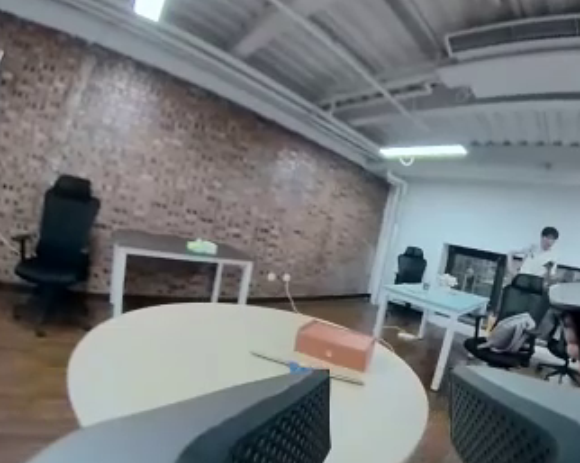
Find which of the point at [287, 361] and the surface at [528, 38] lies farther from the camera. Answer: the surface at [528, 38]
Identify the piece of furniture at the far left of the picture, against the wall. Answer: It is a black office chair with a headrest.
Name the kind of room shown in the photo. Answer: An office or workspace
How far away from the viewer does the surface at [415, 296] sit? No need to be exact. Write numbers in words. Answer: two hundred twenty-three centimetres
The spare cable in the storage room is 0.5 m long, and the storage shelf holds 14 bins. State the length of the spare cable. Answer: The spare cable is 0.5 m long.
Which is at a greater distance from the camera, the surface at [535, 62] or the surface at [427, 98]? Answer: the surface at [427, 98]
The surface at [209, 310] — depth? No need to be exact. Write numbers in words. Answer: one hundred sixteen centimetres
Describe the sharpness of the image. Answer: The image is somewhat soft and blurry, with little fine detail.
